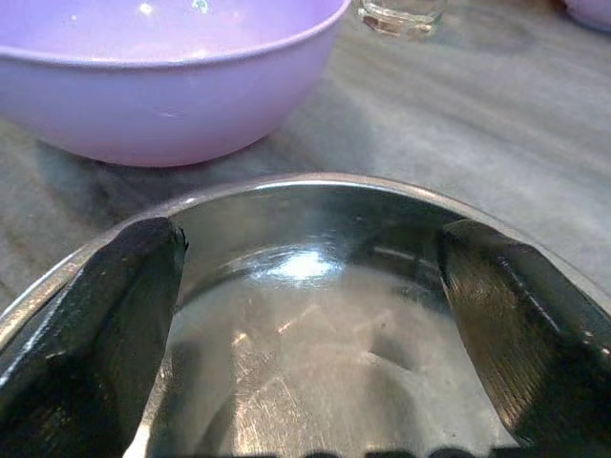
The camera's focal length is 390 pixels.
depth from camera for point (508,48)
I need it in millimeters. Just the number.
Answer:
258
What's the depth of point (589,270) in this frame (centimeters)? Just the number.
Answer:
13.8
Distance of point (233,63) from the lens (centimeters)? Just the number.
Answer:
10.0
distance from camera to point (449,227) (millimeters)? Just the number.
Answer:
101
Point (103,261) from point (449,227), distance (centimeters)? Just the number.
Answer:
8.0
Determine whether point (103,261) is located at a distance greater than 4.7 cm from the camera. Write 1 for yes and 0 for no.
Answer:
1
